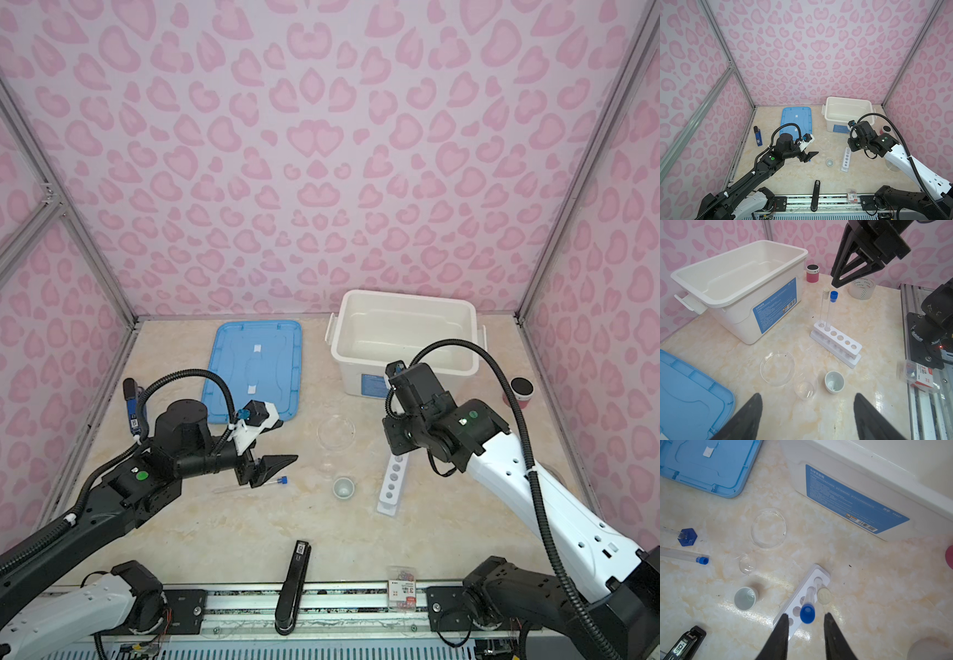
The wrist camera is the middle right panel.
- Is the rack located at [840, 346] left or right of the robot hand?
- Right
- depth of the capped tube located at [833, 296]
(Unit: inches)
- 10.2in
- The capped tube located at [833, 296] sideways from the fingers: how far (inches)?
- Right 2.4in
